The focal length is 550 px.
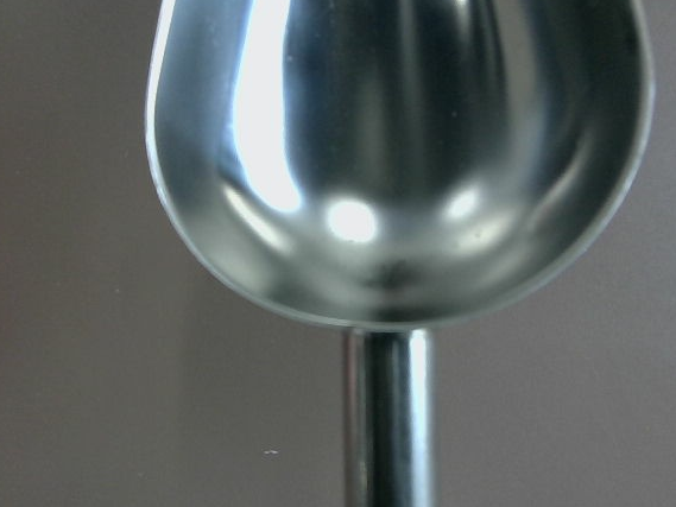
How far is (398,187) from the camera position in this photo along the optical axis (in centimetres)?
11.1

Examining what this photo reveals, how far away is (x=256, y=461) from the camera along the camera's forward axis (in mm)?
230

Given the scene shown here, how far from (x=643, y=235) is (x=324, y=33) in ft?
0.573

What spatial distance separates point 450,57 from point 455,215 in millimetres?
31

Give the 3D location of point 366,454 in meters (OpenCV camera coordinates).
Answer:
(0.004, 0.031, 0.084)

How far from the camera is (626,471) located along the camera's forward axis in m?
0.227

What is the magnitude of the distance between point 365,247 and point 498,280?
26mm

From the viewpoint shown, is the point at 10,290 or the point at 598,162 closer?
the point at 598,162

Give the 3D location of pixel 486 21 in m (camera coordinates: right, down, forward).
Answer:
(0.029, -0.045, 0.108)

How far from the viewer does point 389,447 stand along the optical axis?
84mm

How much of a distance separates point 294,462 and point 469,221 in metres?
0.159

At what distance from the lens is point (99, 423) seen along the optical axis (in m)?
0.231

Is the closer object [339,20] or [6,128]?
[339,20]

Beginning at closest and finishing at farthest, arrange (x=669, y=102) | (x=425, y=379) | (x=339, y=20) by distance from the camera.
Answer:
(x=425, y=379) < (x=339, y=20) < (x=669, y=102)

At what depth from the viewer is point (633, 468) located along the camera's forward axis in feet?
0.743

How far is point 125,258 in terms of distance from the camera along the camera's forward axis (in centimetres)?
23.0

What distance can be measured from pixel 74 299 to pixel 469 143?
187 millimetres

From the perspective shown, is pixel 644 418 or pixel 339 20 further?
pixel 644 418

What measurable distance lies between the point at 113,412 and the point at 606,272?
21.3 centimetres

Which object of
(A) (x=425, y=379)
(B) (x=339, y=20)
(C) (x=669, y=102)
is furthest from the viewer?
(C) (x=669, y=102)

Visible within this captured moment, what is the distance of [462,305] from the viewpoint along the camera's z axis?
10.2 cm

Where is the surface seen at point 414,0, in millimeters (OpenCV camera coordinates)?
(15, -50, 110)

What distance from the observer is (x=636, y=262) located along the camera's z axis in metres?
0.226
